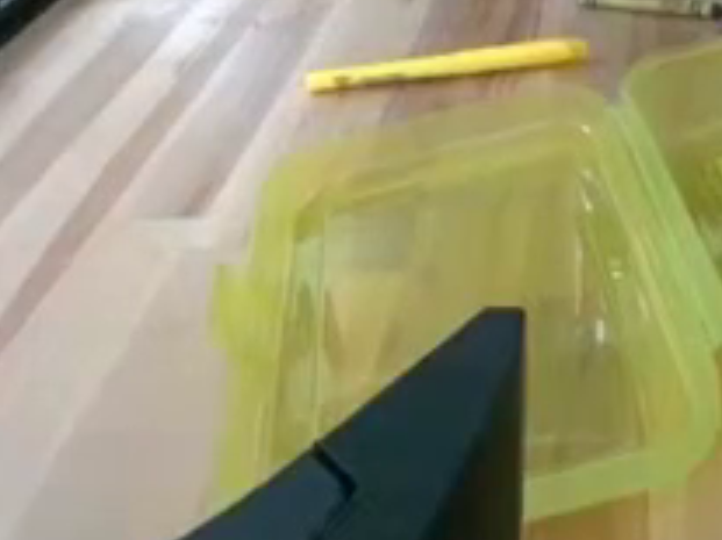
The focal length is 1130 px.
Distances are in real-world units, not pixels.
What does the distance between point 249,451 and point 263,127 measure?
224 mm

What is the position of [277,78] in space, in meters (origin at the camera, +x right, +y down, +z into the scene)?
(-0.040, -0.098, 0.587)

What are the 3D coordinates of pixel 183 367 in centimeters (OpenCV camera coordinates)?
(-5.6, 3.1, 39.6)

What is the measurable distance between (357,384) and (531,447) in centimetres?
6.6

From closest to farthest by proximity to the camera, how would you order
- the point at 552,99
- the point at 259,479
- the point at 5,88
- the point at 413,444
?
the point at 413,444
the point at 259,479
the point at 552,99
the point at 5,88

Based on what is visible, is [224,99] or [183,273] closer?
[183,273]

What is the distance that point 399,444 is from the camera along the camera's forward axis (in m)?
0.078

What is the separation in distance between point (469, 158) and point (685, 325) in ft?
0.529

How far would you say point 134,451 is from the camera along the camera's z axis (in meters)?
0.366

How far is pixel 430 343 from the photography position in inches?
15.03

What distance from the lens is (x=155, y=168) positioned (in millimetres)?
526

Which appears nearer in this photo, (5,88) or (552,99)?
(552,99)

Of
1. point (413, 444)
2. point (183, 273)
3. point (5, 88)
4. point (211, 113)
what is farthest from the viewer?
point (5, 88)

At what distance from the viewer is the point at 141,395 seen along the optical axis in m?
0.387

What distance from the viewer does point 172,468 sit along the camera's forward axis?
1.164 ft

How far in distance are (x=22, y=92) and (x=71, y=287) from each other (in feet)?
0.693

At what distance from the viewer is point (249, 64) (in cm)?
60.6

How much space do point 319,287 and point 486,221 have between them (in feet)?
0.229

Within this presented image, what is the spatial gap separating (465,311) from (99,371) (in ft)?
0.403

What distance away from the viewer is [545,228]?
0.426 metres

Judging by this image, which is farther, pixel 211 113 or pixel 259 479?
pixel 211 113

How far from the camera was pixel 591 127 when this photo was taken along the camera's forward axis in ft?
1.583

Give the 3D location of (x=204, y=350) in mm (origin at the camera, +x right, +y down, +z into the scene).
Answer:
(-51, 26, 403)
